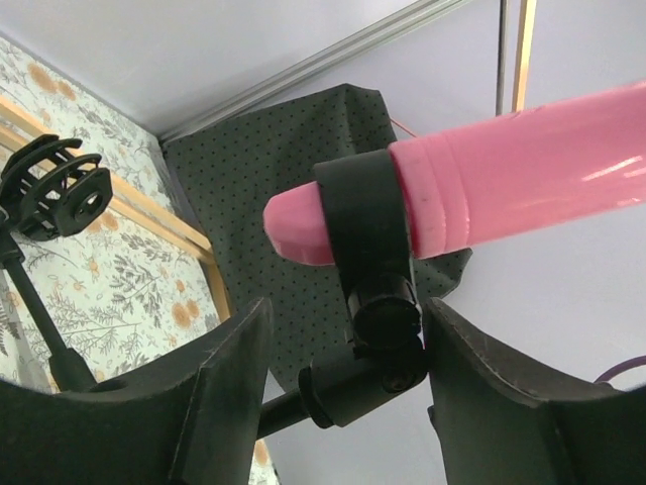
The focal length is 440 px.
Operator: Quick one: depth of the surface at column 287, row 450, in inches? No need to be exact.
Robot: roughly 30 in
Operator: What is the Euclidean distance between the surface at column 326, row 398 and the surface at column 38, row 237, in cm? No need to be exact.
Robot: roughly 40 cm
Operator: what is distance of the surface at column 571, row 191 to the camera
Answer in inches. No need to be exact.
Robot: roughly 4 in
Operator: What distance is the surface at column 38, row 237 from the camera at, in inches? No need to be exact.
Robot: roughly 17 in
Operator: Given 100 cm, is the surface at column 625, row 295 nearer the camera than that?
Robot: yes
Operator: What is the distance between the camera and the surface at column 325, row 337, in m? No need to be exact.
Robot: roughly 0.71 m
